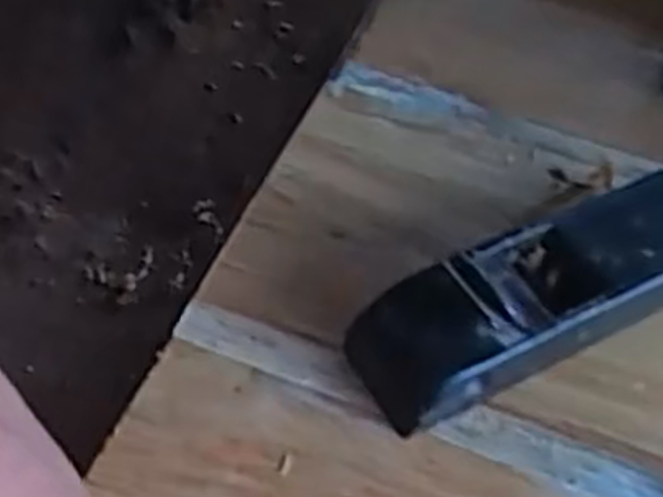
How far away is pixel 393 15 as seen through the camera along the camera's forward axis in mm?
740

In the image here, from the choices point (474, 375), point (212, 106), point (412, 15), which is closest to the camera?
point (474, 375)

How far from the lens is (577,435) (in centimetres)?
52.2

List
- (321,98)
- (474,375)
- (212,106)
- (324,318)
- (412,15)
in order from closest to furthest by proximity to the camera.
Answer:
(474,375) < (324,318) < (321,98) < (412,15) < (212,106)

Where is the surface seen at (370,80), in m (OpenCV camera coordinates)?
(0.025, -0.106, 0.671)

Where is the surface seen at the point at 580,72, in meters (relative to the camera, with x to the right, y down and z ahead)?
(0.160, -0.113, 0.692)

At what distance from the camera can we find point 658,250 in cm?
55.4

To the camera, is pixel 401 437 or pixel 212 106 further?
pixel 212 106

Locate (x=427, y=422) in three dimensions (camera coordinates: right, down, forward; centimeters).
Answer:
(4.5, 8.1, 50.0)

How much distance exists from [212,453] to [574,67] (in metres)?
0.361

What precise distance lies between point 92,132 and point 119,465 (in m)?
1.213

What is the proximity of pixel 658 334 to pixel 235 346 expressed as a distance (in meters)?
0.219

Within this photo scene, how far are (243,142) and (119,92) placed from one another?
0.938 feet

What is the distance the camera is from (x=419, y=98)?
673 mm

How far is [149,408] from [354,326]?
107 millimetres

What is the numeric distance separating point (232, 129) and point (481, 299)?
4.576ft

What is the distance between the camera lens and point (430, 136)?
0.653m

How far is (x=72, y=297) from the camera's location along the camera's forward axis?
159.6cm

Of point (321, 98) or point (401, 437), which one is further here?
point (321, 98)

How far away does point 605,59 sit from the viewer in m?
0.700

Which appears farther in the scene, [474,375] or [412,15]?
[412,15]

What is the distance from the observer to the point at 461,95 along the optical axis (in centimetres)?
67.7

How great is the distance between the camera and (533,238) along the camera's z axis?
554 millimetres
